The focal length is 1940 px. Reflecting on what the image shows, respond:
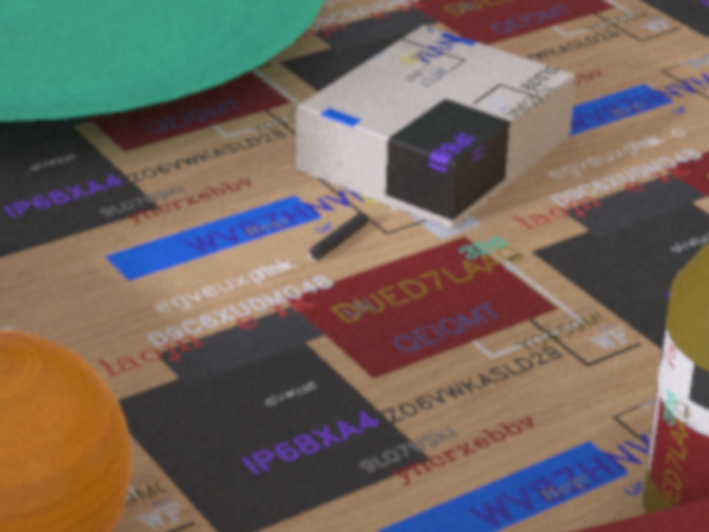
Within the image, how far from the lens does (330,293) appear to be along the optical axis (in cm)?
69.2

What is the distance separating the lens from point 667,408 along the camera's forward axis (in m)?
0.568

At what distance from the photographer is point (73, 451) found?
525 millimetres

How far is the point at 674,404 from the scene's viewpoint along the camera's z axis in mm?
564

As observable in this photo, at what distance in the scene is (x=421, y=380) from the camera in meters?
0.650

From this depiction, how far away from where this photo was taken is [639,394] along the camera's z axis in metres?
0.648

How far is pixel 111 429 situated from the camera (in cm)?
54.0
